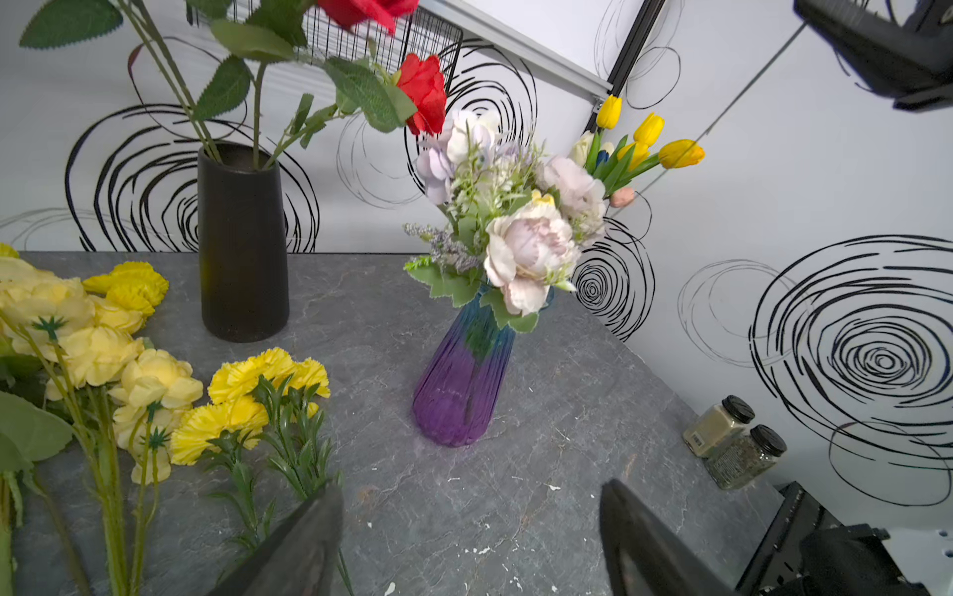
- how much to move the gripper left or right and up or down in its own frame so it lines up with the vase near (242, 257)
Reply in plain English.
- Move the gripper 25.6 centimetres to the left and 3.8 centimetres down.
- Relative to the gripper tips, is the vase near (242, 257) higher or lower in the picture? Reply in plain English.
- The vase near (242, 257) is higher in the picture.
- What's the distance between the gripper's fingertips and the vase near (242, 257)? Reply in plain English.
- I estimate 38.8 centimetres.
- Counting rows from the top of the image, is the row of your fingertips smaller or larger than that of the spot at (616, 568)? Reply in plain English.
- The row number is smaller for the fingertips.
